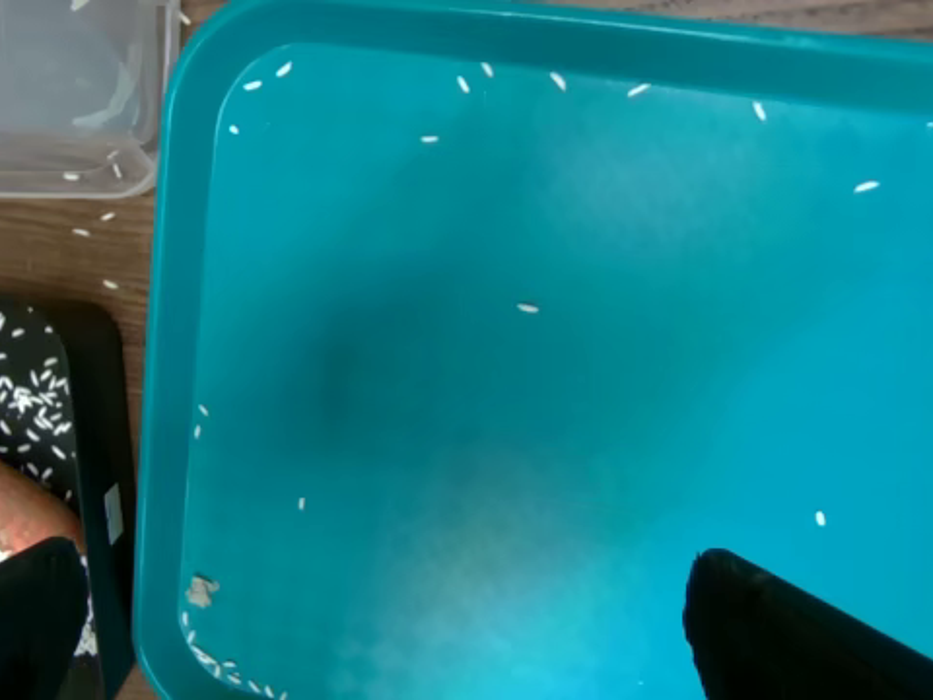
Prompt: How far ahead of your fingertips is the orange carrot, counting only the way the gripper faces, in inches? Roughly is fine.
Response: 5 inches

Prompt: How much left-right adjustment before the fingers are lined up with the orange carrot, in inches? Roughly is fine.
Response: Left by 6 inches

